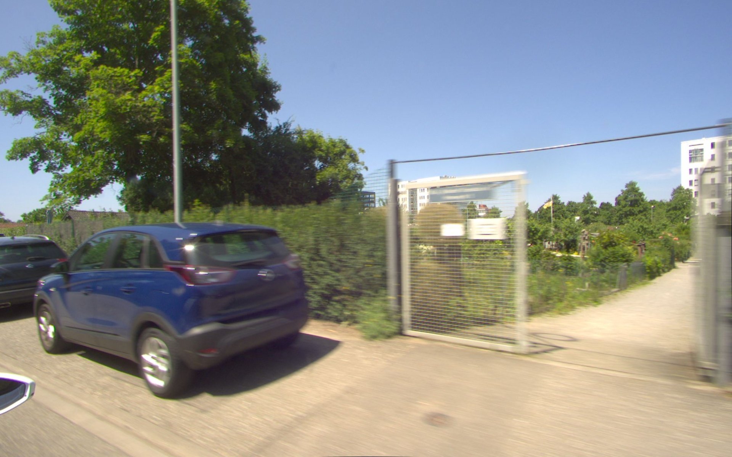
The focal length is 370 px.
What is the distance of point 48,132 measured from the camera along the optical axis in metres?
14.8

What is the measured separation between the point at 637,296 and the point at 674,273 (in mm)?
16438

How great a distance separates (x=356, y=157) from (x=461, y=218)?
15593 mm

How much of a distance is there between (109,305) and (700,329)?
36.0ft

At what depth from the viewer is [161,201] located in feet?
46.7

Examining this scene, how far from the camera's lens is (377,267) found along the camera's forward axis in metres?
5.45

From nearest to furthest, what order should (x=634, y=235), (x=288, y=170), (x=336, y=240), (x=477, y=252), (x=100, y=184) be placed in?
1. (x=336, y=240)
2. (x=100, y=184)
3. (x=288, y=170)
4. (x=477, y=252)
5. (x=634, y=235)

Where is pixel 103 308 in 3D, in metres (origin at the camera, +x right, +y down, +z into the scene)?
(-2.76, 0.74, 3.93)

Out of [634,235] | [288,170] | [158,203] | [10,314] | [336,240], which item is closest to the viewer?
[336,240]

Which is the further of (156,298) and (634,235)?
(634,235)

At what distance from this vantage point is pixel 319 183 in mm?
18731

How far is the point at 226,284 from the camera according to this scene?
346cm

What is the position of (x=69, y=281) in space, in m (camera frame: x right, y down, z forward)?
(-3.50, 0.52, 4.41)

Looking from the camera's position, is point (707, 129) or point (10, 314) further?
point (10, 314)

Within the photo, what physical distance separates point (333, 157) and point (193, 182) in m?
7.91

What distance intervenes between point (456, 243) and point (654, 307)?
9454mm

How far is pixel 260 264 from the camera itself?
378cm

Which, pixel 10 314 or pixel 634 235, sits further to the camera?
pixel 634 235

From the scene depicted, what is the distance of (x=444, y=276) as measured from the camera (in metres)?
6.43

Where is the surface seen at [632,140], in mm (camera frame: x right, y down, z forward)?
(2613, -897, 3673)

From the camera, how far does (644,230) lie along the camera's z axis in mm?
43890

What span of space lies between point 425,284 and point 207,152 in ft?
48.7

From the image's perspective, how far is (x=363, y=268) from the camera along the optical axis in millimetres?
5573
